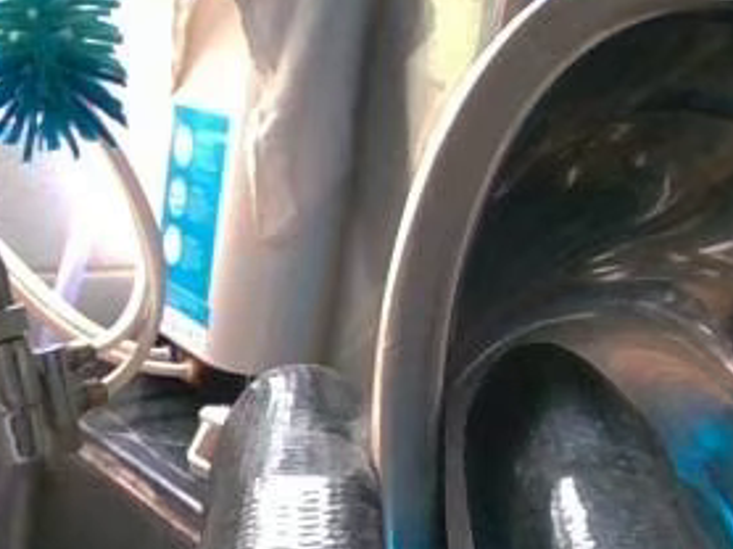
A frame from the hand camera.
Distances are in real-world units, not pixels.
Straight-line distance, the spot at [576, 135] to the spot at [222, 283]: 37cm.
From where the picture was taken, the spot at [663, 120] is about 14cm away.
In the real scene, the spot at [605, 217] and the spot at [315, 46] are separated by 32cm, point to point.
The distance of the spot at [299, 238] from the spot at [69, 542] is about 17cm.
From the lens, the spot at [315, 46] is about 45cm away.
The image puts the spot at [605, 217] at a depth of 14cm.
